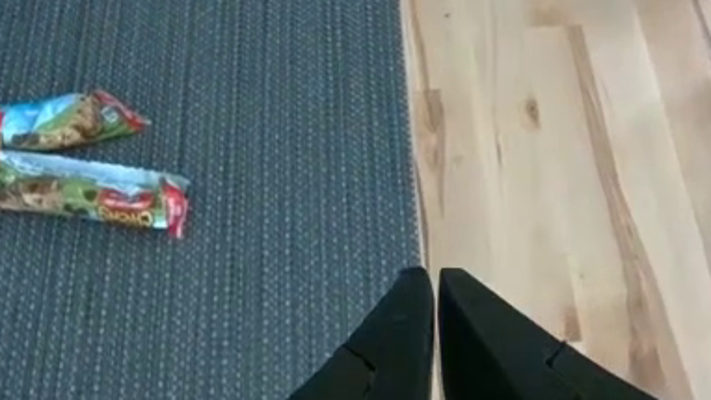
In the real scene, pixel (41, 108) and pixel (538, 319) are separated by 335 mm, point to point.
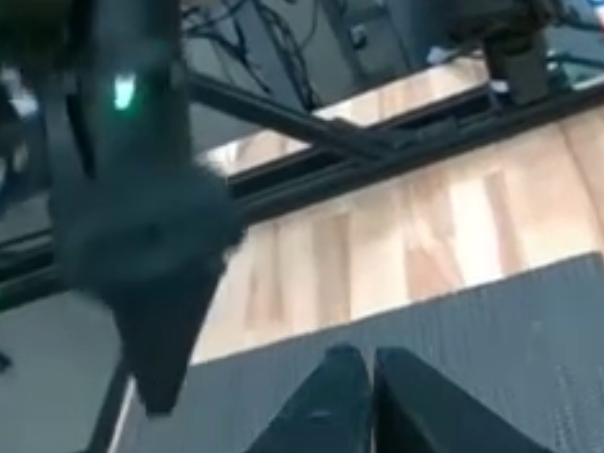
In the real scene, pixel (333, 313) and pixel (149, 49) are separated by 334 mm, point to point.
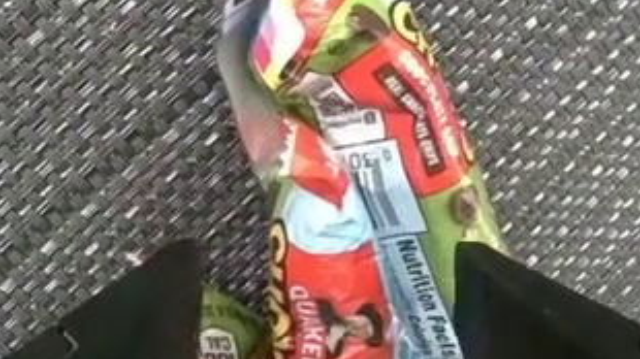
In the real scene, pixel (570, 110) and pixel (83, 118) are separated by 108 mm, point to point.
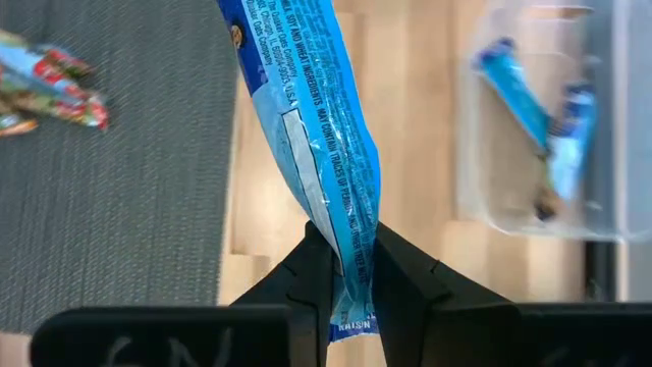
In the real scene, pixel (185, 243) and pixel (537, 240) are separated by 364 mm, point to point.
